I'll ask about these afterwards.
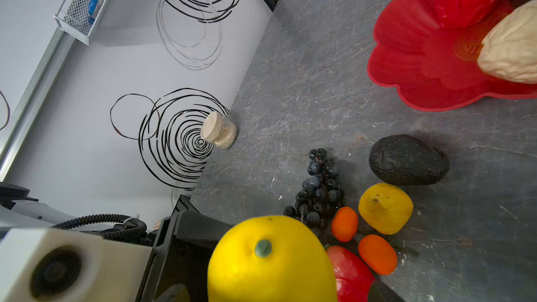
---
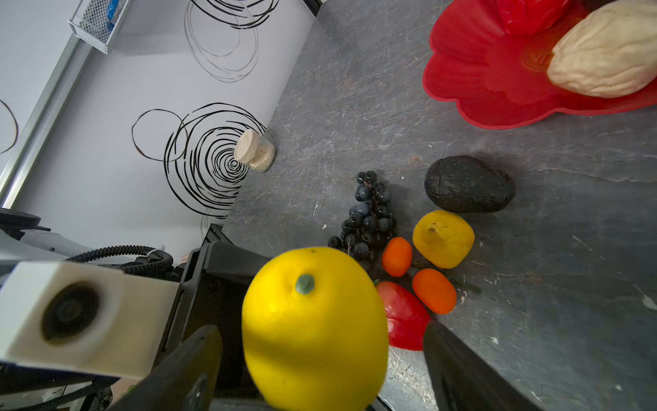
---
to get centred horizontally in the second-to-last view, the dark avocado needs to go left.
